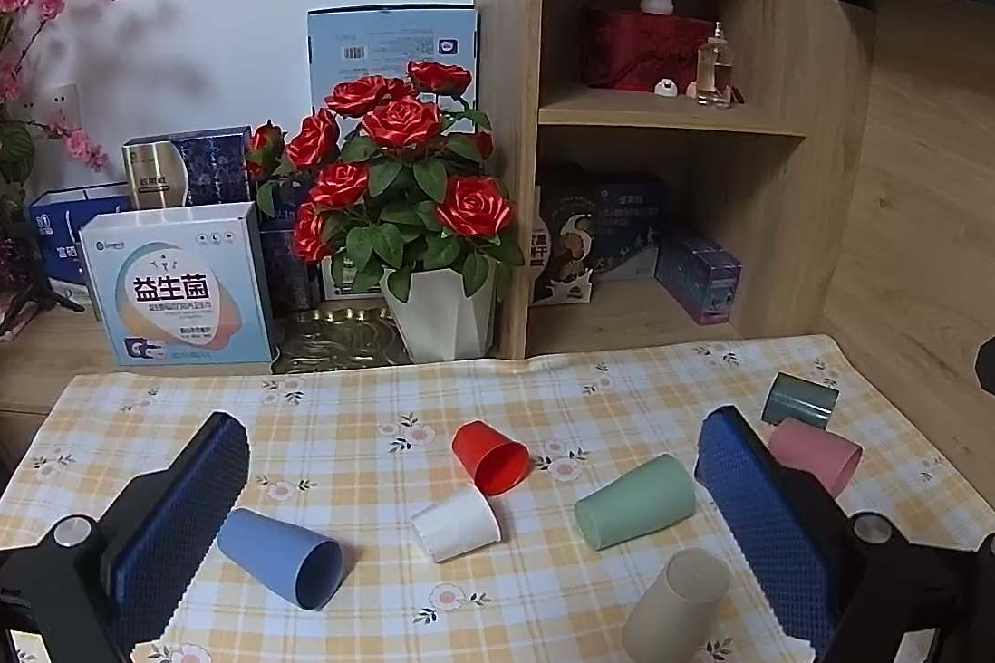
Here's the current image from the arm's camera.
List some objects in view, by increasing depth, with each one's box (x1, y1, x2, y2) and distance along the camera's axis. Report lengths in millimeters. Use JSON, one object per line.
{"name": "blue cup", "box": [217, 508, 344, 610], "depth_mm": 430}
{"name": "white cup", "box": [411, 484, 501, 562], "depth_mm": 457}
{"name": "green cup", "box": [575, 454, 696, 551], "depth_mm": 470}
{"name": "red cup", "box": [768, 418, 863, 498], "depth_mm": 484}
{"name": "red cup", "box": [452, 421, 530, 496], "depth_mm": 578}
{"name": "red rose potted plant", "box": [248, 62, 523, 362], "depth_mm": 608}
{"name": "white blue box", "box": [81, 203, 275, 370], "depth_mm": 728}
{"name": "white blue box", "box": [307, 5, 479, 107], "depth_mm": 825}
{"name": "white blue box", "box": [29, 183, 130, 305], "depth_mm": 842}
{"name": "white blue box", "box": [588, 172, 667, 283], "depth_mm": 1001}

